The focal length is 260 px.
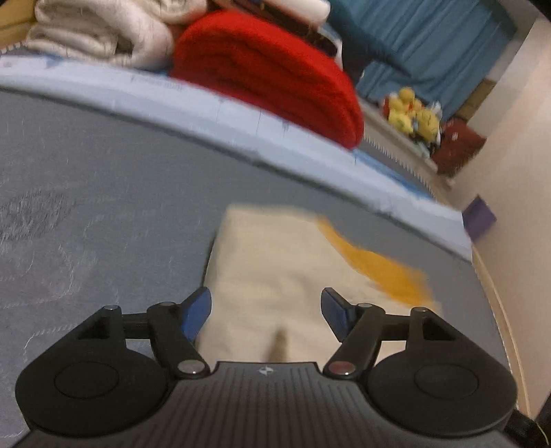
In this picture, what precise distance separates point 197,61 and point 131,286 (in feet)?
1.826

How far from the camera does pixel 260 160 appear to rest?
0.508m

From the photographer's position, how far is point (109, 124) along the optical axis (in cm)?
36.8

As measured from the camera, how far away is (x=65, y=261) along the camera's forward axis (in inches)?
7.84

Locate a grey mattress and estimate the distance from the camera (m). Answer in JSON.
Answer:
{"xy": [103, 193], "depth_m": 0.277}

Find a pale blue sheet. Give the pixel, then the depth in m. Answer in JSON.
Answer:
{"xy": [214, 110], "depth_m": 0.505}

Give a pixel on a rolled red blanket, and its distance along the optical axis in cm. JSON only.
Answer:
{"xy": [272, 72], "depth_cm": 53.9}

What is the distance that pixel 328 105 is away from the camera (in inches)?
23.47

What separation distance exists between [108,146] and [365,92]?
186.2cm

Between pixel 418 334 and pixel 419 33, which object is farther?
pixel 419 33

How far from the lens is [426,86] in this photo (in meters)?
1.566

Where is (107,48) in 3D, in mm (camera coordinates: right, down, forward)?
(-421, -465, 433)

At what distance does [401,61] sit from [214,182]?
0.749 meters

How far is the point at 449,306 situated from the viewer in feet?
1.727

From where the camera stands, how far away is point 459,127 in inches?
47.92

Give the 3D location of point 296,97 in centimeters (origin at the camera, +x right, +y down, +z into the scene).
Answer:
(6.6, -33.6, 58.8)

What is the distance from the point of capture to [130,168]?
33.0 cm

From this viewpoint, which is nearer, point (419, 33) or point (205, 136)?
point (205, 136)

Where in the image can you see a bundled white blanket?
(100,34)

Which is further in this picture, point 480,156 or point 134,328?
point 480,156

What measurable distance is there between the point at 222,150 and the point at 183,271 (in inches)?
11.54
